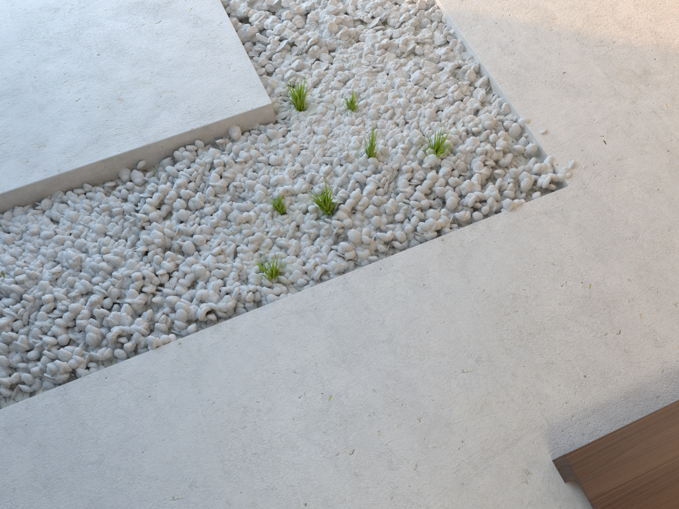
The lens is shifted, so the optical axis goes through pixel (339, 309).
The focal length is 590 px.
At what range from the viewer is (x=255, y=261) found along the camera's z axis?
6.40 feet

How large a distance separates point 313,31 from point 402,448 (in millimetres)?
1692

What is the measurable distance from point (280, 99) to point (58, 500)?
156cm

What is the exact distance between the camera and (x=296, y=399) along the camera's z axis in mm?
1739

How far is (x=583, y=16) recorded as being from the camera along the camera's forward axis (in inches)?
93.0

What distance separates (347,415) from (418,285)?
0.48 metres

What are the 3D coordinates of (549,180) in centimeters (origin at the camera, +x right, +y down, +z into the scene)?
(73, -45, 203)

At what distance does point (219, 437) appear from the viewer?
5.56 ft

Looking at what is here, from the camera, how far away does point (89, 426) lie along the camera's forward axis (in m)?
1.70

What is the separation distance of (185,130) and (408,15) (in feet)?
3.45

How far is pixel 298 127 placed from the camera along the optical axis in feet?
7.06

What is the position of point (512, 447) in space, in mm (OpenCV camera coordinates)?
(498, 396, 1687)

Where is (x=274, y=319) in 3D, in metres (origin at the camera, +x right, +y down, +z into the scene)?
(-0.21, 0.03, 1.84)

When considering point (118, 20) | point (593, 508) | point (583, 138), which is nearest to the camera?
point (593, 508)

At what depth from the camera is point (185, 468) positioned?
5.44 ft

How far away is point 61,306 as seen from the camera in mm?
1838

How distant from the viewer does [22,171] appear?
198cm

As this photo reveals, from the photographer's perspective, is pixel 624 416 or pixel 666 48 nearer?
pixel 624 416

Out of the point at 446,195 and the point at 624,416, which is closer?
the point at 624,416

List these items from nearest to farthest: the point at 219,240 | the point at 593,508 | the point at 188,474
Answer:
the point at 593,508 < the point at 188,474 < the point at 219,240

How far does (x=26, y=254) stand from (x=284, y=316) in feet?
2.95

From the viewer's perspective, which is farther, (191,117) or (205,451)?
(191,117)

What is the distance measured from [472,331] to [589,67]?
4.01 ft
